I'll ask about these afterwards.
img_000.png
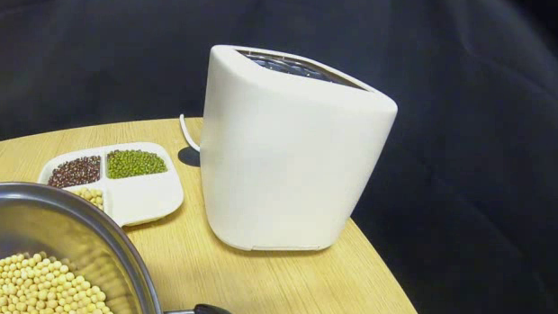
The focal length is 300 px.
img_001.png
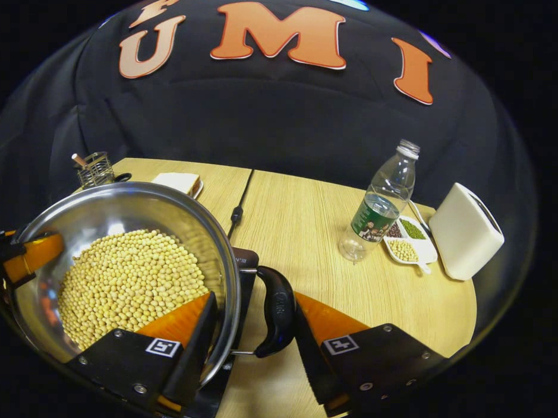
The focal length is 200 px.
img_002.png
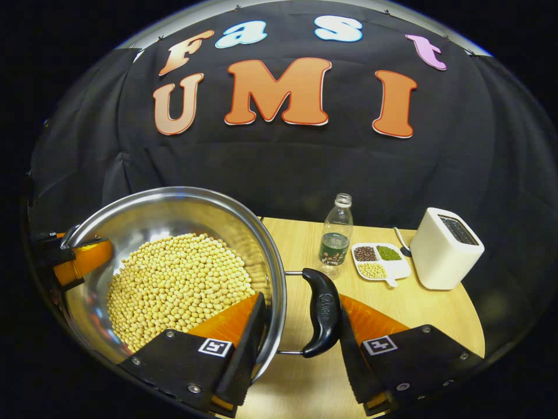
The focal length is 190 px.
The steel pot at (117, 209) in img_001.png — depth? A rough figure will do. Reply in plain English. About 16 cm.
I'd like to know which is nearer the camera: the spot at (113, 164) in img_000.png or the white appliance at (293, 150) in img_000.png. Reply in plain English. Should be the white appliance at (293, 150) in img_000.png.
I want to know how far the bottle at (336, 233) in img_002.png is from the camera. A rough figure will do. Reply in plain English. About 33 cm from the camera.
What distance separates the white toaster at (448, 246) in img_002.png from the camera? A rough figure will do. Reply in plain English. Around 26 cm.
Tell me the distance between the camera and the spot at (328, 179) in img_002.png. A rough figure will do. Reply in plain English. That's 64 cm.
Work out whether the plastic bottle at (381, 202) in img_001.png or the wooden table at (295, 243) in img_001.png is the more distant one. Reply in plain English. The wooden table is farther.
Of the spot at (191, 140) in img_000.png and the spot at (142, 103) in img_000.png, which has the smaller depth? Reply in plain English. The spot at (191, 140) in img_000.png is closest.
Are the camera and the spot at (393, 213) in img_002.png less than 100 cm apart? yes
